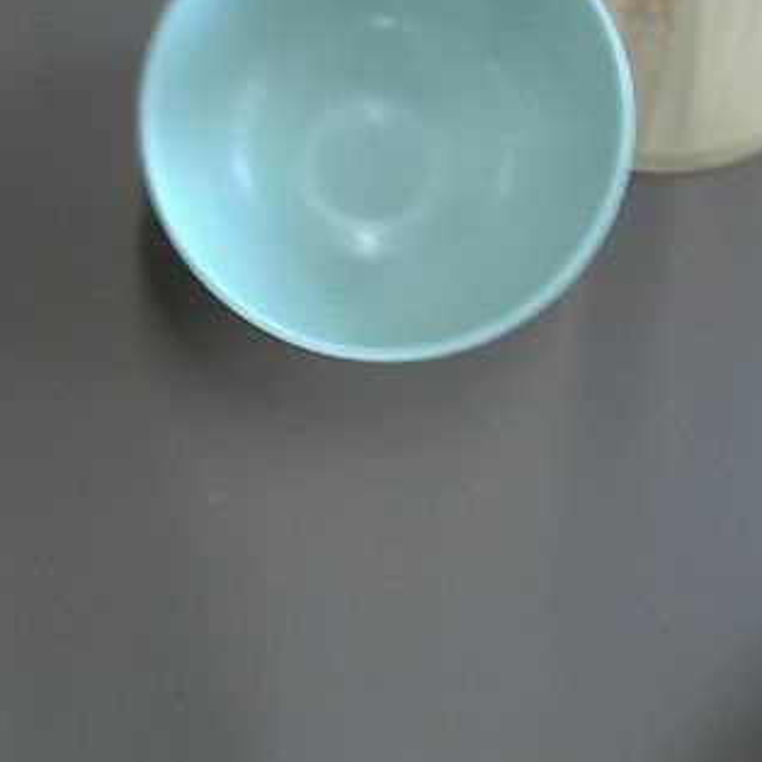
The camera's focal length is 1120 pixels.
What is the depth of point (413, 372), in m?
0.359
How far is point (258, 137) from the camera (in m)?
0.349
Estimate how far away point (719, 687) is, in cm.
35.8
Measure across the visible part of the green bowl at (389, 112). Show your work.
Real size ≈ 13.5 cm
Opposite edges: (139, 120), (632, 120)
Size in pixels = 632 - 139 = 493 px
